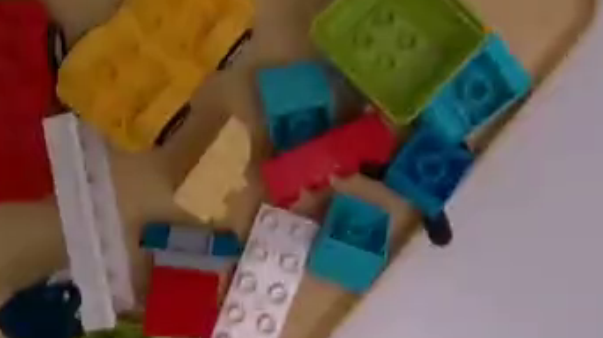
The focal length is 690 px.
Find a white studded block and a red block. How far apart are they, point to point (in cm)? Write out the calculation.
White studded block: pixel (270, 266), depth: about 34.4 cm
Red block: pixel (184, 296), depth: about 32.6 cm
Difference across the image: about 4.2 cm
Depth difference = 34.4 - 32.6 = 1.8 cm
Distance = sqrt(difference across the image^2 + depth difference^2) = sqrt(4.2^2 + 1.8^2) = 4.6 cm
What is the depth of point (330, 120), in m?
0.335
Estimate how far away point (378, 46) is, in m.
0.331
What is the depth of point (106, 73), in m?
0.323
